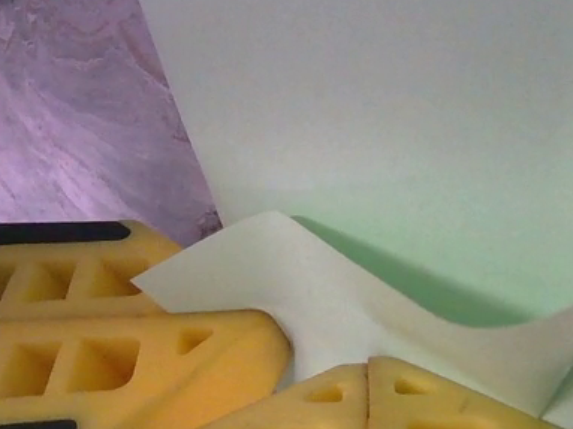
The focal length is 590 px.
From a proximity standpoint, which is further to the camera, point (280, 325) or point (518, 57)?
point (280, 325)

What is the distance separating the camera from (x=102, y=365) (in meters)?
0.11

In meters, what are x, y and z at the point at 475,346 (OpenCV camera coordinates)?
(0.024, 0.017, 0.072)

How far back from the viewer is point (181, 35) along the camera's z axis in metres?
0.11

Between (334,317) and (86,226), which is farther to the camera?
(86,226)

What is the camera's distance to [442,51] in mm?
60

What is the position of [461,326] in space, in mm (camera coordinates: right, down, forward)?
(22, 14, 73)

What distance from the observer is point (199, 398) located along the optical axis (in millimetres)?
104

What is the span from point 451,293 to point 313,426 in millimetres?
23

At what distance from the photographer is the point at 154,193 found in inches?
6.14

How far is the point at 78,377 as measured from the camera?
10.5cm

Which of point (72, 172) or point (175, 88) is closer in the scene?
point (175, 88)

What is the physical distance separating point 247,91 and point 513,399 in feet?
0.20

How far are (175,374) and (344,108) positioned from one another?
0.05 m

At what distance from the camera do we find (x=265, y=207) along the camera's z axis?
106 millimetres

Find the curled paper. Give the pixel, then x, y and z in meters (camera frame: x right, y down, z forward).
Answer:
[451, 35], at (0.017, -0.019, 0.058)

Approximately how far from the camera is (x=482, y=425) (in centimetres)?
7.0

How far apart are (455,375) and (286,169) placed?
41mm
